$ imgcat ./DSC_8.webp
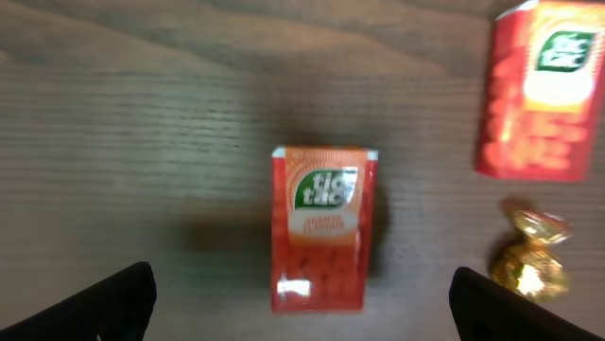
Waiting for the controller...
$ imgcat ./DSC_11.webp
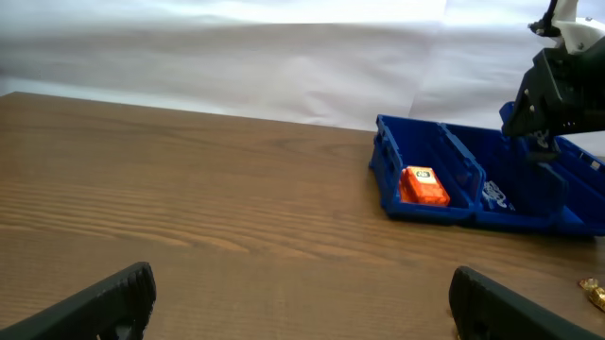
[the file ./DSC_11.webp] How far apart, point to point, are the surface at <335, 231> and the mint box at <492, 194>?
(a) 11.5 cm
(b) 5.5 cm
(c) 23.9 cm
c
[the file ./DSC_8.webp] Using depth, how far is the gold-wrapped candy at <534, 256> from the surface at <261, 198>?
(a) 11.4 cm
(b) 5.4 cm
a
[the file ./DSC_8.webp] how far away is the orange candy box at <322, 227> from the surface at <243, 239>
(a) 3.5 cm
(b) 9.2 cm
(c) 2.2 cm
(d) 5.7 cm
a
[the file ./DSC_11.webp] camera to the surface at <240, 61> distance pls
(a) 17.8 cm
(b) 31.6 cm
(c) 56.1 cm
c
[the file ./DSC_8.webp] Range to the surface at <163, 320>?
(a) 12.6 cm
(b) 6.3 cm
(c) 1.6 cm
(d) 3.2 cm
a
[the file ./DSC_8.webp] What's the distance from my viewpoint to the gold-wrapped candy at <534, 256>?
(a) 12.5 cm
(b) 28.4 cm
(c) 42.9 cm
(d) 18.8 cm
a
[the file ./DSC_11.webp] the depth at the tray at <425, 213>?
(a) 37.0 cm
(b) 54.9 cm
a
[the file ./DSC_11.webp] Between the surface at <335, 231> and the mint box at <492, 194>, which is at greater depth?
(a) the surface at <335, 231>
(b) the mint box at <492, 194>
b
